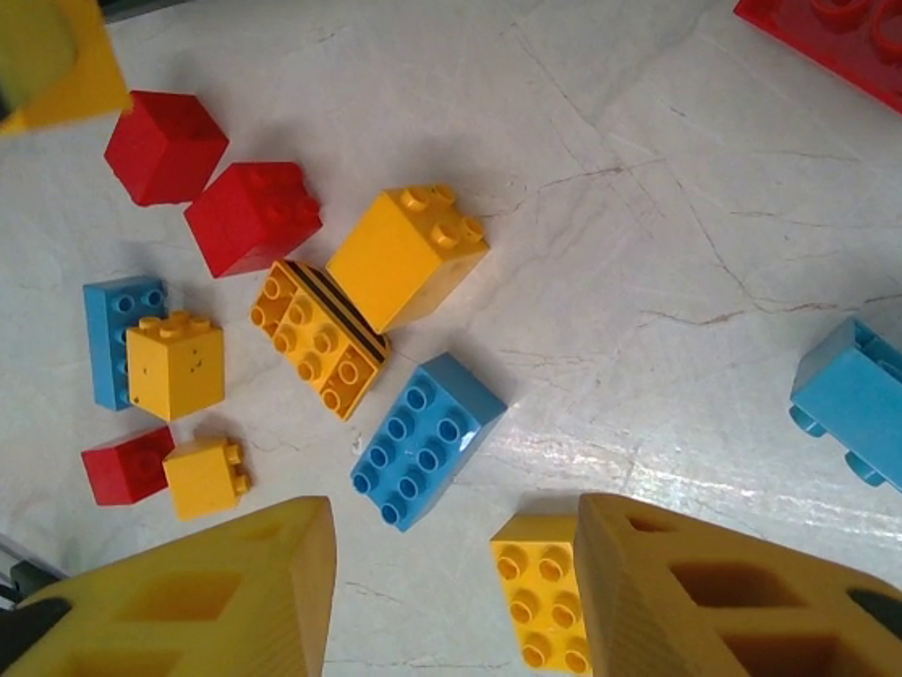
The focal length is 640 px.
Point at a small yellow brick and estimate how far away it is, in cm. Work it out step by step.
Position in the image: (175, 353)
Endpoints: (129, 367), (223, 364)
Apparent span = √((223 - 129)² + (367 - 364)²) = 94 px
Physical span ≈ 4.3 cm
Depth = focal length · physical span / apparent span = 640 · 4.3 / 94 = 29.3 cm
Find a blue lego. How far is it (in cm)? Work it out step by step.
Position in the image: (444, 413)
Endpoints: (389, 416), (459, 468)
Apparent span = √((459 - 389)² + (468 - 416)²) = 87 px
Physical span ≈ 3.1 cm
Depth = focal length · physical span / apparent span = 640 · 3.1 / 87 = 22.8 cm
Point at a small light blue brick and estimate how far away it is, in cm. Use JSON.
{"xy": [114, 303], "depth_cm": 30.8}
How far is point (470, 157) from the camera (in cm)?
22.1
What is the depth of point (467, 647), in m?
0.262
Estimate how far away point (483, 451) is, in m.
0.240
